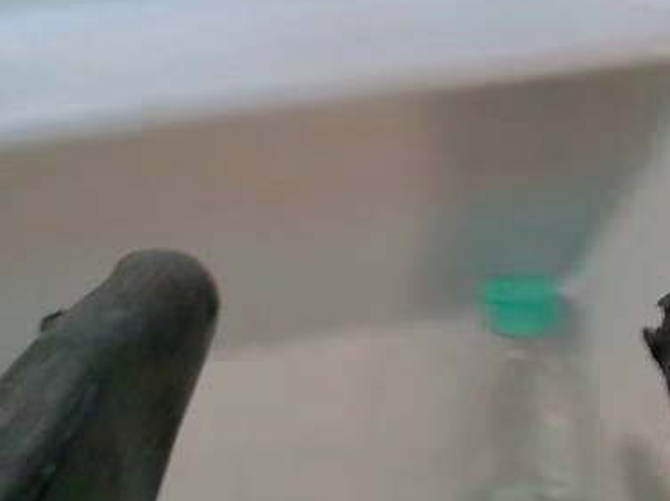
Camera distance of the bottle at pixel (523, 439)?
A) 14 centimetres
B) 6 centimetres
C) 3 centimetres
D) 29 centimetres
D

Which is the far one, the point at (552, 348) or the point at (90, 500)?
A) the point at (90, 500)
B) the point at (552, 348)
B

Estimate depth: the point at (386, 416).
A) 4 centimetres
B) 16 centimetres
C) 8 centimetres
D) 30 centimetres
D

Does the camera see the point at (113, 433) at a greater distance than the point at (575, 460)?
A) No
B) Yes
A

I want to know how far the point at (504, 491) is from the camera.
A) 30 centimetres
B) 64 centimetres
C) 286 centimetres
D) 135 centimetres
A

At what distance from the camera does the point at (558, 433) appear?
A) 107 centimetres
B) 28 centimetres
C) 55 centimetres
B

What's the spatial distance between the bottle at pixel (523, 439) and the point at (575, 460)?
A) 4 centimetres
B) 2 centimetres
B

